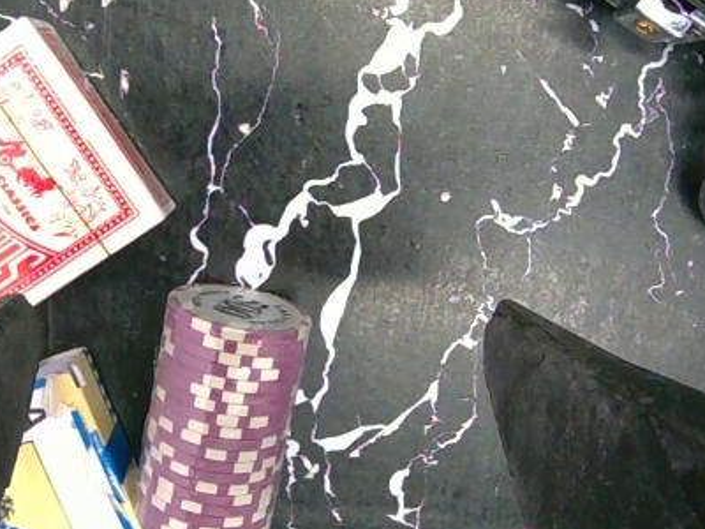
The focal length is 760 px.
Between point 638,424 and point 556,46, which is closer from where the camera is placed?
point 638,424

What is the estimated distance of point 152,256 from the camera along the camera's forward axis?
22.5 cm

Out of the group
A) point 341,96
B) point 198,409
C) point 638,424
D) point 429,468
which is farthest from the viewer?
point 429,468

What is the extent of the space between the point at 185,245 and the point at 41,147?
0.051 m

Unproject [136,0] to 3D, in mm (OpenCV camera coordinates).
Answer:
(-61, -74, 206)

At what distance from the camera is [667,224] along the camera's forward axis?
9.09 inches

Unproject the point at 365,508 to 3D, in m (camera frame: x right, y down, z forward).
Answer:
(0.004, 0.078, 0.249)

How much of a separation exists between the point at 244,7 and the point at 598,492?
0.158 meters

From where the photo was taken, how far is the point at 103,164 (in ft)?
0.651

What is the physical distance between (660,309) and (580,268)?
27mm

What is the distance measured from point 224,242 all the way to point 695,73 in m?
0.141

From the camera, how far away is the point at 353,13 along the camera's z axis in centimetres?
21.0

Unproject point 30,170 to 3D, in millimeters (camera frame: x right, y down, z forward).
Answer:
(-87, -25, 197)

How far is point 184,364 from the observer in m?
0.195

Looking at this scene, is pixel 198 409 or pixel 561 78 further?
pixel 561 78

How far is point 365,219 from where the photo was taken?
0.226 m

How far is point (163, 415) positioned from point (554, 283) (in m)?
0.120

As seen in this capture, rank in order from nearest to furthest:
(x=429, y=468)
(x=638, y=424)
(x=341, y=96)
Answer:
(x=638, y=424) → (x=341, y=96) → (x=429, y=468)

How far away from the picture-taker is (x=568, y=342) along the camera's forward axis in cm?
12.1

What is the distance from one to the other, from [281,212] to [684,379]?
13.2 cm

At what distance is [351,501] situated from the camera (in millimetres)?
249

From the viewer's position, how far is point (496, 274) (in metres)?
0.232

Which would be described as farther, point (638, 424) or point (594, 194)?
point (594, 194)
